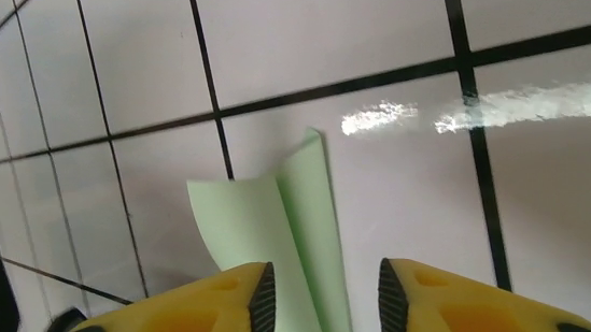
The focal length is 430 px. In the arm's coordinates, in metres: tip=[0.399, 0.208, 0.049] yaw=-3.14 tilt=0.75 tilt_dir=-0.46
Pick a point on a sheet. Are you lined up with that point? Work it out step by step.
Sheet: pixel (297, 229)
Going straight down, the gripper lands at: (409, 230)
Gap right in the picture ≈ -0.043 m
Gap up in the picture ≈ -0.010 m
Picture right, in the arm's axes = (cos(yaw), sin(yaw)) = (cos(-3.14), sin(-3.14)) = (-1.000, -0.002)
Picture up, in the arm's axes = (-sin(yaw), cos(yaw)) = (0.002, -1.000)
Move = gap right × picture right + gap up × picture up = -0.043 × (-1.000, -0.002) + (-0.010) × (0.002, -1.000) = (0.043, 0.010) m
Target = tip + move = (0.399, 0.208) + (0.043, 0.010) = (0.442, 0.218) m
Distance to move = √(0.043² + 0.010²) = 0.044 m
Lined up (within 0.02 m)? 0.044 ≥ 0.02, so no
